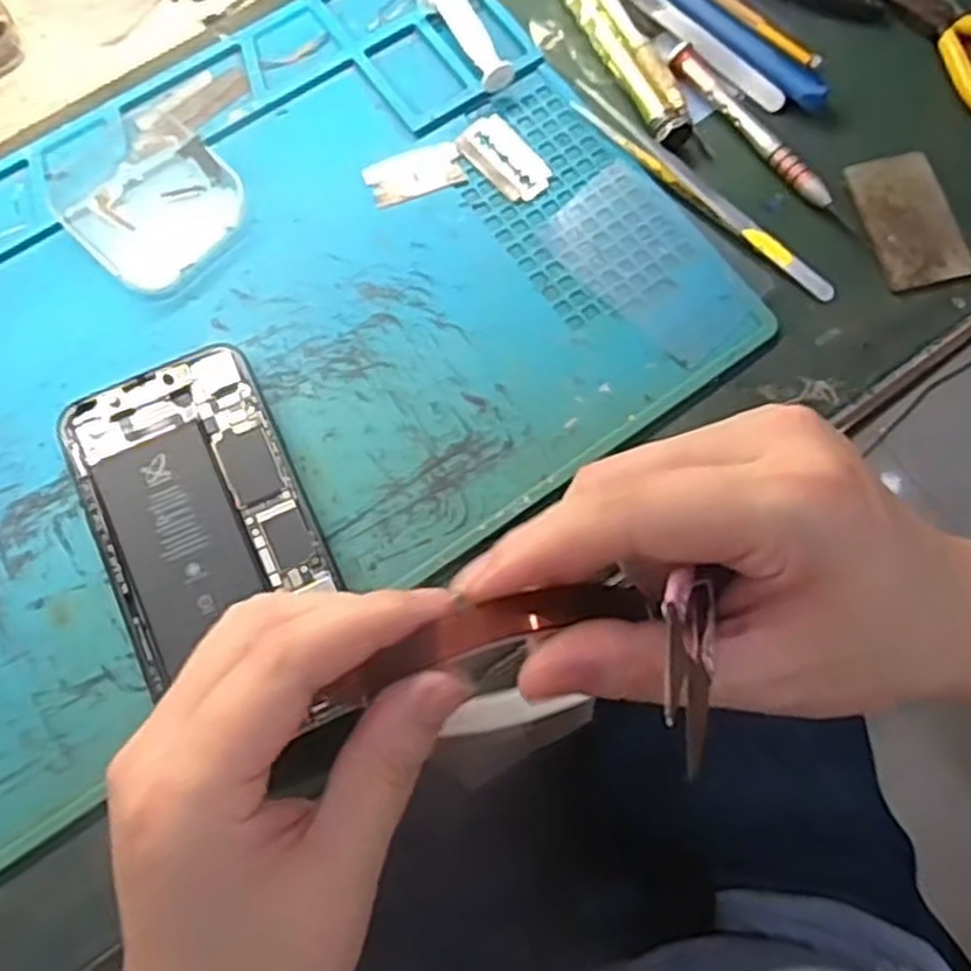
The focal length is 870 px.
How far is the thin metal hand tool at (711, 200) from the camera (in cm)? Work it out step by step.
Edge pixels: (581, 103), (830, 302)
Real size parallel to the image plane ≈ 13.2 cm
Size in the image = √((830 - 581)² + (302 - 103)²) = 319 px
Distance = focal length × real size / size in the image = 870 × 13.2 / 319 = 36.0 cm
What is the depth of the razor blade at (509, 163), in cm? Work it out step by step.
Edge pixels: (471, 124), (539, 195)
Real size parallel to the image plane ≈ 4.2 cm
Size in the image = √((539 - 471)² + (195 - 124)²) = 98 px
Distance = focal length × real size / size in the image = 870 × 4.2 / 98 = 37.3 cm
